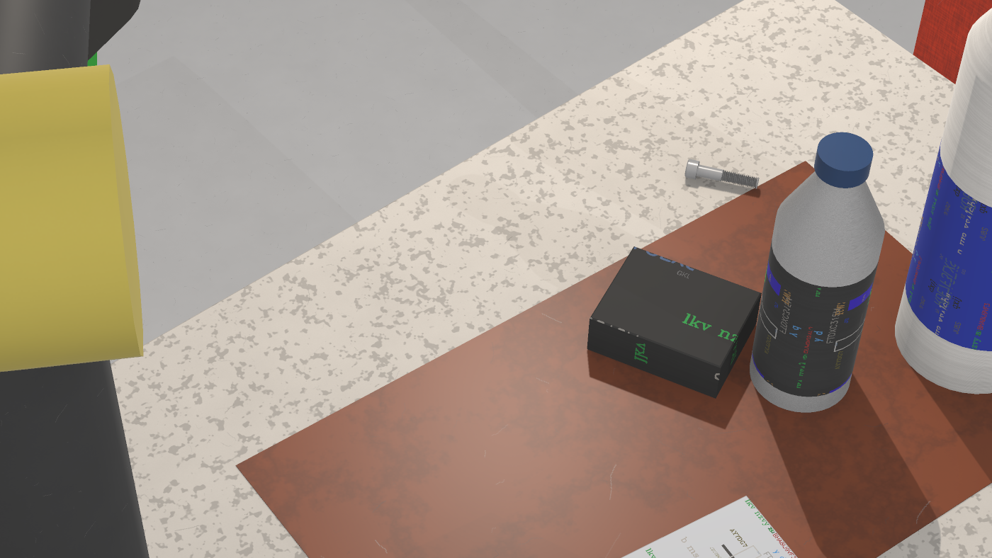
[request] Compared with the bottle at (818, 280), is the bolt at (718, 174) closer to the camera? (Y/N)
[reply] N
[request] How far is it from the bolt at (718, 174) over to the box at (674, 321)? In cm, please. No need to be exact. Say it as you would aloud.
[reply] fifteen centimetres
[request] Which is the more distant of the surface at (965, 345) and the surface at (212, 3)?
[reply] the surface at (212, 3)
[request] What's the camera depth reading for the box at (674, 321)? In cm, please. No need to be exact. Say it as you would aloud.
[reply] one hundred twenty-five centimetres
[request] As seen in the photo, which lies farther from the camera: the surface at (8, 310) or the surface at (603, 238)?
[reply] the surface at (603, 238)
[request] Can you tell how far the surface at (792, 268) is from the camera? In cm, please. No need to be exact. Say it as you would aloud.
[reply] one hundred seventeen centimetres
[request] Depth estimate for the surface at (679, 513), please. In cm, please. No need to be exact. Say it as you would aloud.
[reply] one hundred twenty centimetres
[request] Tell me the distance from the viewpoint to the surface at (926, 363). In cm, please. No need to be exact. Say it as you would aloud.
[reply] one hundred twenty-six centimetres
